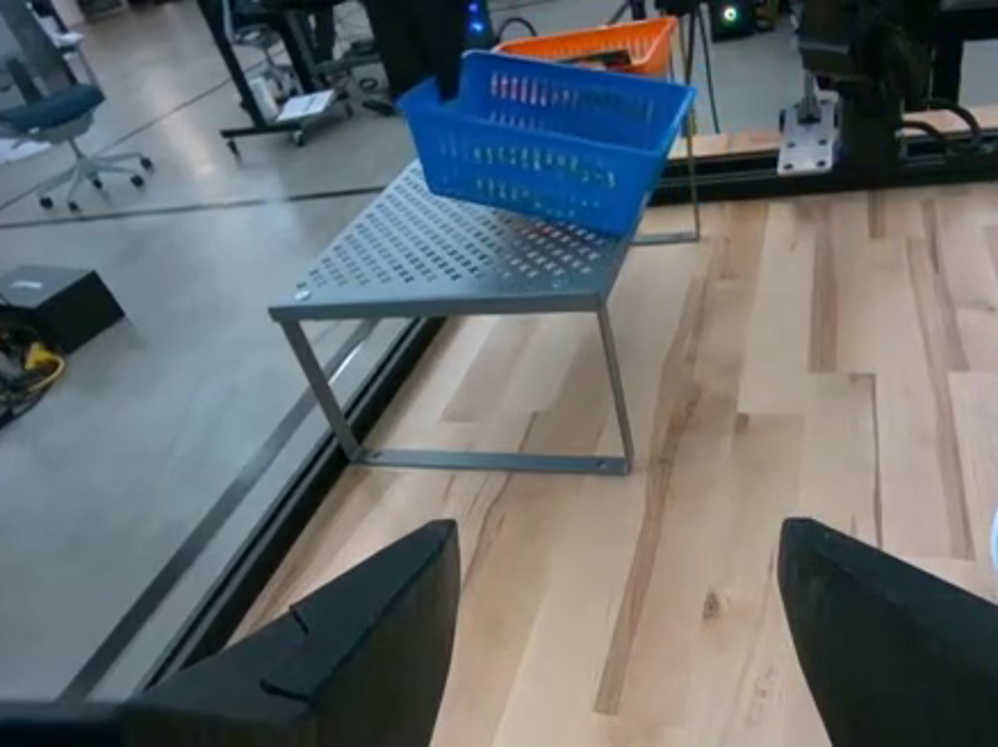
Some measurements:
[INFO] the grey stand at pixel [431, 258] lateral position vs fingertips: 90 mm to the left
[INFO] the grey stand at pixel [431, 258] along-axis offset from the fingertips: 367 mm
